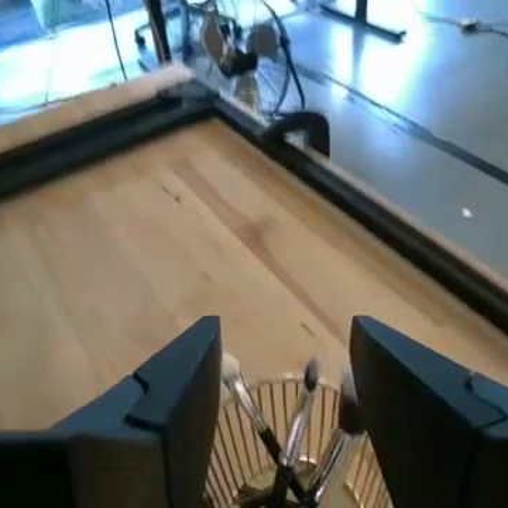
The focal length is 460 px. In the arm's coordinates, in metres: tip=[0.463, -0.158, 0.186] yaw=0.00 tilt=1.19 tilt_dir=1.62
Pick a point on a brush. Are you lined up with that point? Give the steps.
Brush: pixel (349, 431)
Spot straight below the gripper: (308, 491)
Error right in the picture ~ 0.018 m
Error up in the picture ~ 0.017 m
Picture right, in the arm's axes = (cos(yaw), sin(yaw)) = (cos(0.00), sin(0.00)) = (1.000, 0.000)
Picture up, in the arm's axes = (-sin(yaw), cos(yaw)) = (0.000, 1.000)
Move = error right * picture right + error up * picture up = 0.018 * (1.000, 0.000) + 0.017 * (0.000, 1.000) = (0.018, 0.017) m
New position = tip + move = (0.463, -0.158) + (0.018, 0.017) = (0.481, -0.141) m
Distance to move = sqrt(0.018**2 + 0.017**2) = 0.025 m
Lined up (within 0.02 m)? 0.025 >= 0.02, so no
